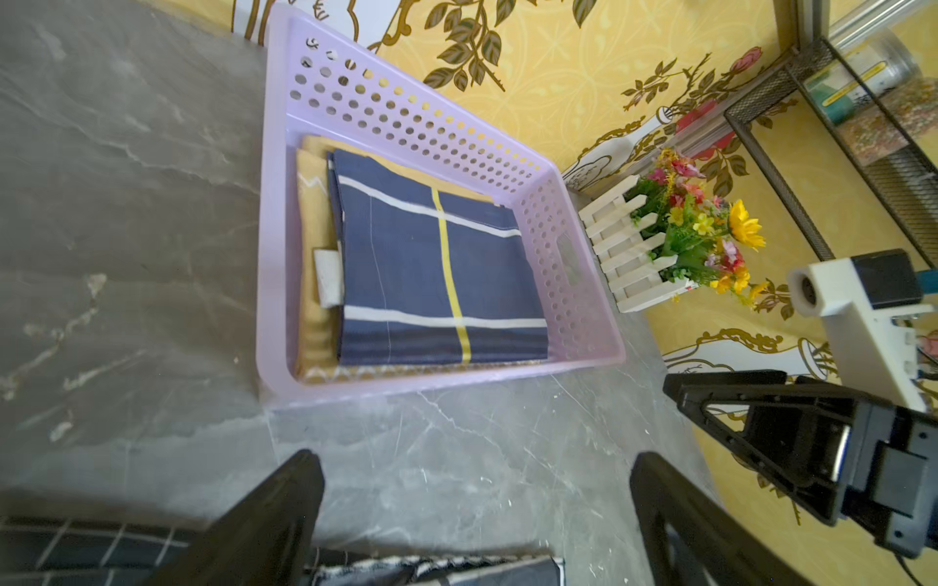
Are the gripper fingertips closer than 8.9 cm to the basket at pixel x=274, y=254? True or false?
false
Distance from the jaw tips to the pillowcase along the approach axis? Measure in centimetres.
20.4 cm
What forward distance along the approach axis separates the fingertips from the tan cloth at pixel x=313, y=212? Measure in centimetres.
17.4 cm
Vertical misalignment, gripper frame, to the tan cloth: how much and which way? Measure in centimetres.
up by 2.4 cm
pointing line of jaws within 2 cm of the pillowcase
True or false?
false
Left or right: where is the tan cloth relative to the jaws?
left
